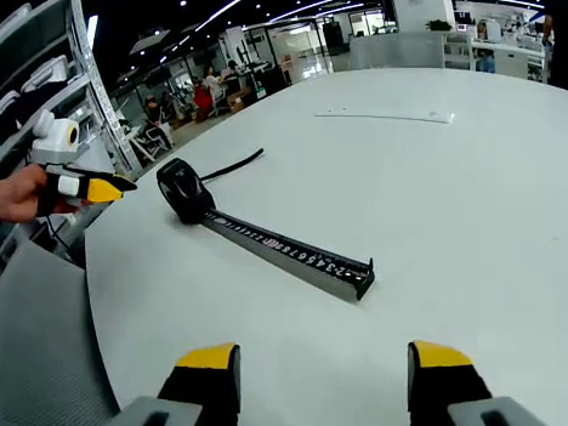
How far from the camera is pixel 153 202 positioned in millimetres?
497

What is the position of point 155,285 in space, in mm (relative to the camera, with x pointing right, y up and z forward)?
(-160, -85, 279)

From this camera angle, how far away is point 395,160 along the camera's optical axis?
31.0cm

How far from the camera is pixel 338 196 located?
0.289 m

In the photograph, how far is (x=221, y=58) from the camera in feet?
17.693

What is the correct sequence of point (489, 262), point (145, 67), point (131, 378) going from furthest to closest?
point (145, 67), point (131, 378), point (489, 262)

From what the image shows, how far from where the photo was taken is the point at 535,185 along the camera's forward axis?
0.185m

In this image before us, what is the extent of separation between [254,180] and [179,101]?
620.4 cm

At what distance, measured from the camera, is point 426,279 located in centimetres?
16.8

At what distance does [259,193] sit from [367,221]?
0.166 m

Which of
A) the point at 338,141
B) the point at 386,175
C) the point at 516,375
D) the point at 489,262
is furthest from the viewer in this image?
the point at 338,141

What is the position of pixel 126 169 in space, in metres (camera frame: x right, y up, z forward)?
(-0.823, 0.229, 1.139)

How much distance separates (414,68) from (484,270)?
963mm

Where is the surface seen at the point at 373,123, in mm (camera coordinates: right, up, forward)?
(158, 168, 431)

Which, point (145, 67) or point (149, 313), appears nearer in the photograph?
point (149, 313)

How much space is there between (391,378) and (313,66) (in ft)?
19.368

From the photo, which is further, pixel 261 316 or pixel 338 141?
pixel 338 141

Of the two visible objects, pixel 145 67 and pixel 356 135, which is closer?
pixel 356 135

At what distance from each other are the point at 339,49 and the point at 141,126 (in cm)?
455.0

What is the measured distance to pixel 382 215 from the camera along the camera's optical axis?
23.9cm

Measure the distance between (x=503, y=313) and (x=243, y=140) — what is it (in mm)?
578

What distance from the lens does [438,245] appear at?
18.7 centimetres

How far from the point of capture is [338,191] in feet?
0.976
